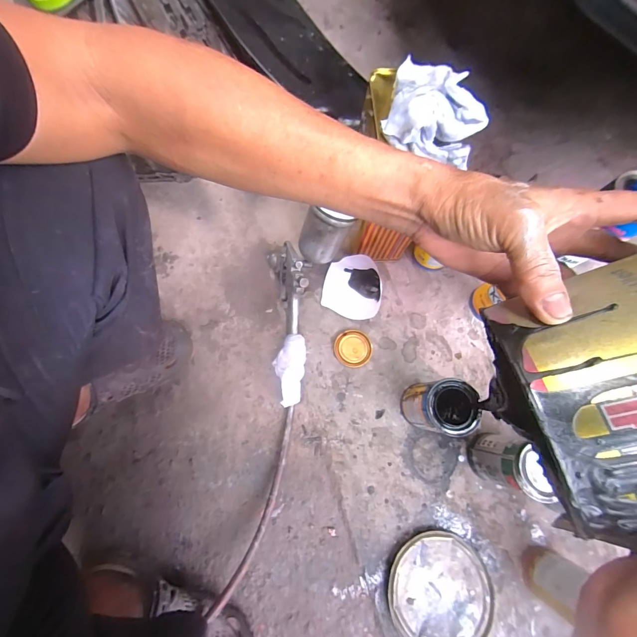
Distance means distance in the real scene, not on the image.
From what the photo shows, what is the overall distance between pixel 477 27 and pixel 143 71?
37.02 inches

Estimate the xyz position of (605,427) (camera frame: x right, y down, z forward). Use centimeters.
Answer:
(14.7, 5.6, 16.7)

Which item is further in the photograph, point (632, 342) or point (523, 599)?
point (523, 599)

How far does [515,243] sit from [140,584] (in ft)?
2.004

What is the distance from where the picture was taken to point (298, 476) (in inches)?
20.72

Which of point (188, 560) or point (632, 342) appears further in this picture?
point (188, 560)

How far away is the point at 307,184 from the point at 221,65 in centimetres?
9.3

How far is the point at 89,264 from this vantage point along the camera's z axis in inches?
10.81

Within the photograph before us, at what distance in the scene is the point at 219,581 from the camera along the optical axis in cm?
48.9

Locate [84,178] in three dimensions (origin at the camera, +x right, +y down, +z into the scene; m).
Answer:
(-0.176, -0.106, 0.246)

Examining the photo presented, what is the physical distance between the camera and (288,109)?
223mm

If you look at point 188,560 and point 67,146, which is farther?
point 188,560

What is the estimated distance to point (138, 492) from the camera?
1.709 feet

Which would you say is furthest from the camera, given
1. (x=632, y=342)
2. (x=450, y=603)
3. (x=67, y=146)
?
(x=450, y=603)

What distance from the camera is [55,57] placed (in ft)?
0.619

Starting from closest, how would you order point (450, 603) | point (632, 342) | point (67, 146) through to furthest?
point (632, 342) < point (67, 146) < point (450, 603)

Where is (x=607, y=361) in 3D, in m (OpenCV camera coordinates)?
(0.153, 0.023, 0.172)

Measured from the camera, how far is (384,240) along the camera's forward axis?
1.888 feet

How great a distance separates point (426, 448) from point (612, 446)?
401mm

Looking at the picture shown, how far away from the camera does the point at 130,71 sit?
205 millimetres

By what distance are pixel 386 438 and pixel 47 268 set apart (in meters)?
0.493

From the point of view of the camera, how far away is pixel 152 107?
217mm

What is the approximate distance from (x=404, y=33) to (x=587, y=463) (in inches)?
38.37
